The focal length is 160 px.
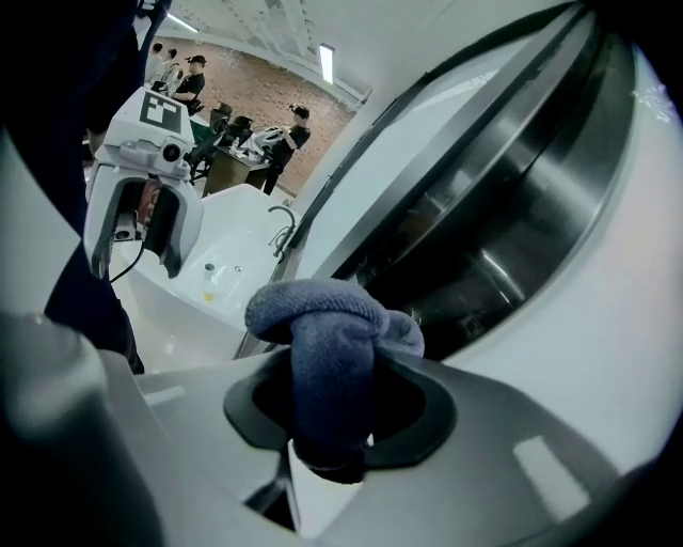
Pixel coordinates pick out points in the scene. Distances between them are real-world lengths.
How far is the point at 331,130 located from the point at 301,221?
2.483m

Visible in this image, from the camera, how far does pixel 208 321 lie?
1.839ft

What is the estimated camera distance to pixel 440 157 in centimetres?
12.7

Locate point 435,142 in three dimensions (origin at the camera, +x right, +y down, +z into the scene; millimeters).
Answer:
(111, -149, 144)

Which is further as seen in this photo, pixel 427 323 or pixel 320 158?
pixel 320 158

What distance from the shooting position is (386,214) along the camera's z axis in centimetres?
16.5

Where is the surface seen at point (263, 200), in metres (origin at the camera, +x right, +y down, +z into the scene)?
(-0.839, -0.735, 1.550)

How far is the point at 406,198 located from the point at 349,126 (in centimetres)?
263.0

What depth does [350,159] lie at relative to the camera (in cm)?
140.2

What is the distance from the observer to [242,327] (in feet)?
2.007

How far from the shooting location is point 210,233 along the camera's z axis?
3.866 feet

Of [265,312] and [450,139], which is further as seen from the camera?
[450,139]

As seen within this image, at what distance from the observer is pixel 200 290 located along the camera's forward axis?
36.56 inches

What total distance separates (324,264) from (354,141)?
98.91 inches

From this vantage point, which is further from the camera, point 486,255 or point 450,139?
point 450,139

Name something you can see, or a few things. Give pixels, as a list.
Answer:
- cloth (326, 341)

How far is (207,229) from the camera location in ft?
3.671

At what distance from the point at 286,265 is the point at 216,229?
0.779 meters
